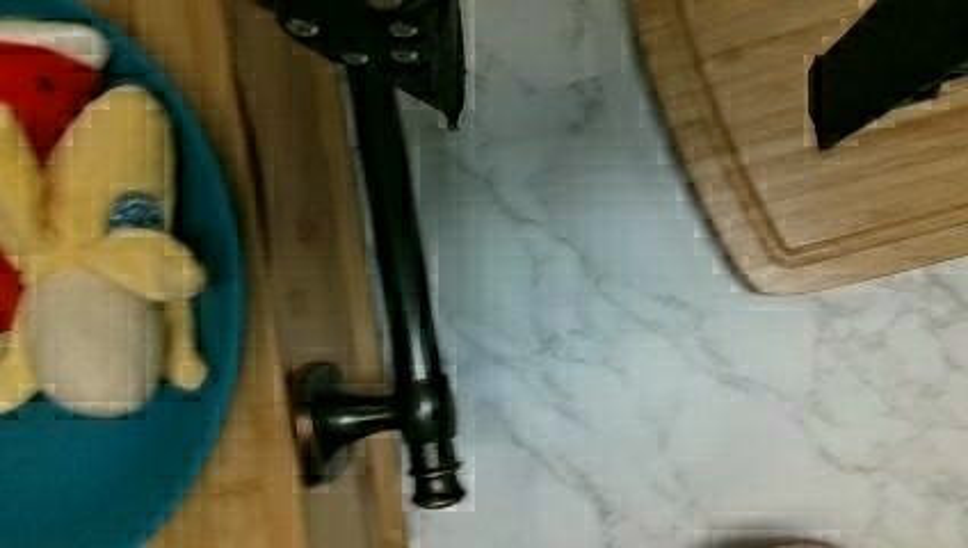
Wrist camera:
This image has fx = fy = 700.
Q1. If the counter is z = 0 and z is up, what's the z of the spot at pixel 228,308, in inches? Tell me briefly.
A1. Its height is 6.1 inches.

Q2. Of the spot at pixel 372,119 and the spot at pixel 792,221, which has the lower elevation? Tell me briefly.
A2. It's the spot at pixel 792,221.

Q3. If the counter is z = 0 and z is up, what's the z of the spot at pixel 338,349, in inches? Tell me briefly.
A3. It's 2.0 inches up.

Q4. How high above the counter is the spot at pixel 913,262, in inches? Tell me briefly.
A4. Its height is 0.7 inches.

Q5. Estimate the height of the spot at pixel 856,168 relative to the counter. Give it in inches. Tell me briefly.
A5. Its height is 0.7 inches.

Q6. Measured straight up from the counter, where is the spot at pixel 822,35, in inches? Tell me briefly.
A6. It's 0.7 inches up.

